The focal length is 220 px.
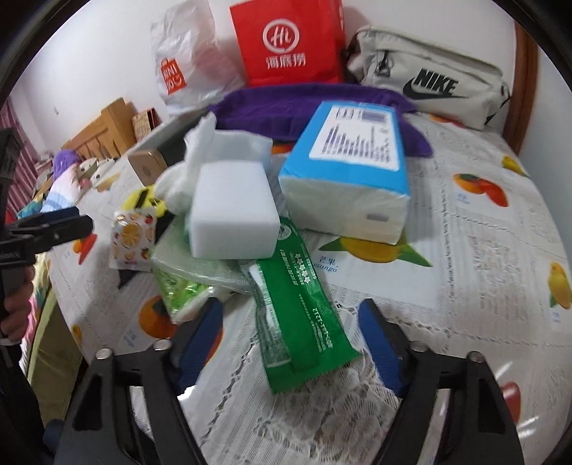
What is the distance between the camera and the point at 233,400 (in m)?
0.107

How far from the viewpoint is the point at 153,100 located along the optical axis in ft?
2.125

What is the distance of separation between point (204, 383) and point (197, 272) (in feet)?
0.246

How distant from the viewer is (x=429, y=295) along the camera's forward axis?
130mm

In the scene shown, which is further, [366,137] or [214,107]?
[214,107]

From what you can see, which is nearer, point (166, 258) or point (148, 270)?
point (166, 258)

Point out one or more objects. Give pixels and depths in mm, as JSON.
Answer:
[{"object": "long green packet", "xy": [303, 315], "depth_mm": 122}, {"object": "white sponge block", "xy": [232, 214], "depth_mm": 121}, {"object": "blue tissue pack", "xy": [350, 172], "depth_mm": 132}]

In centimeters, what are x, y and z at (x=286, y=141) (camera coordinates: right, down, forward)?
(-0.6, -13.8, 27.7)

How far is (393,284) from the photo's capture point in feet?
0.459

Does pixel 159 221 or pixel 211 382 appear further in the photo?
pixel 159 221

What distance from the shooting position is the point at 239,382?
11.5cm

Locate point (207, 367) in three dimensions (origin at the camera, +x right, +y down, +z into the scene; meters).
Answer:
(-0.055, 0.082, 0.122)

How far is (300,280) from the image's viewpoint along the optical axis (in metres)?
0.140

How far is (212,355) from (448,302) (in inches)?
6.59

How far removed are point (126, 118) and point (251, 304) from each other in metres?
1.102

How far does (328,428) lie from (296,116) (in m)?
0.312

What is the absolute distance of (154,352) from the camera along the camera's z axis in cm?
6.2

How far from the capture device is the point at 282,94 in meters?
0.392
